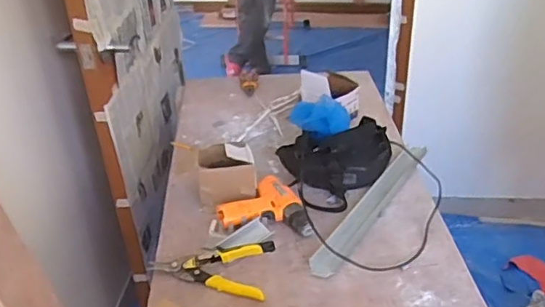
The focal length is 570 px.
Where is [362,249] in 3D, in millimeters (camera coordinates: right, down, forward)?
(174, 186, 1068)

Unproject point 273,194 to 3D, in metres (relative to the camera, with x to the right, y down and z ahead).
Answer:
(0.004, 0.088, 1.181)

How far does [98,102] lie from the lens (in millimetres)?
1290

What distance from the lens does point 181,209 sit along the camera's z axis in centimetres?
123.3

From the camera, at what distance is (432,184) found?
1276mm

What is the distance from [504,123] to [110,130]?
1.507 metres

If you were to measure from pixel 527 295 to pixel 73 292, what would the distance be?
143.4cm

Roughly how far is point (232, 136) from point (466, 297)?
0.747 meters

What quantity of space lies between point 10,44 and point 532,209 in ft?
6.246

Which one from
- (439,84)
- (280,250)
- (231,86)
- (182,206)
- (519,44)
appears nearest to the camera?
(280,250)

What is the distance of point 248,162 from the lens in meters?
1.203

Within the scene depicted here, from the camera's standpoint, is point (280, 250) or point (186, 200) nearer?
point (280, 250)

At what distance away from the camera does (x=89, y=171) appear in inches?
61.33

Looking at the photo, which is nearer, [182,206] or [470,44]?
[182,206]

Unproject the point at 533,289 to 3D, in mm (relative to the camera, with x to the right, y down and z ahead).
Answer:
(902, 469, 1870)

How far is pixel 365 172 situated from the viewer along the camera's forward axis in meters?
1.268

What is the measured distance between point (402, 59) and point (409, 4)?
0.183m

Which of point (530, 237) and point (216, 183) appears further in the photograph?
point (530, 237)

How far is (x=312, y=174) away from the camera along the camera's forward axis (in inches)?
48.32

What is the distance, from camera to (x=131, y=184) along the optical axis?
1453 mm

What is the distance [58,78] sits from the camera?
4.595ft

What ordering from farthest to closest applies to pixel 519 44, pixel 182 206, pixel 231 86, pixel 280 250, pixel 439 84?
pixel 439 84
pixel 519 44
pixel 231 86
pixel 182 206
pixel 280 250

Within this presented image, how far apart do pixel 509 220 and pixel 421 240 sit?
130.7 cm
